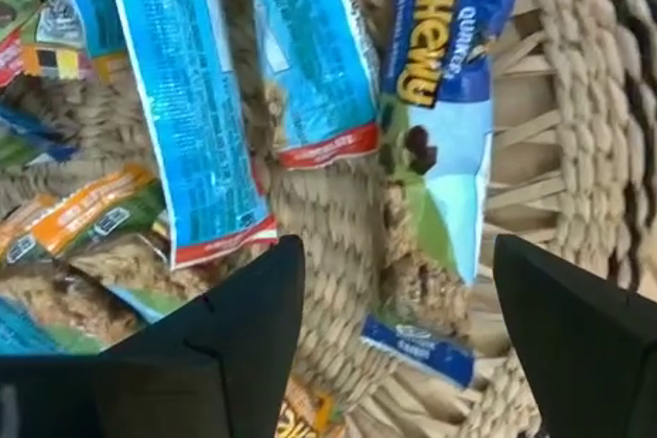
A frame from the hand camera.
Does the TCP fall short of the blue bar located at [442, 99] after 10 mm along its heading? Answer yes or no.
Yes.
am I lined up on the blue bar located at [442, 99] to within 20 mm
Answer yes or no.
No.
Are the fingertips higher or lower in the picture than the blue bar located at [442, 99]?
Lower.
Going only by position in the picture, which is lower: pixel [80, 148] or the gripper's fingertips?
The gripper's fingertips.
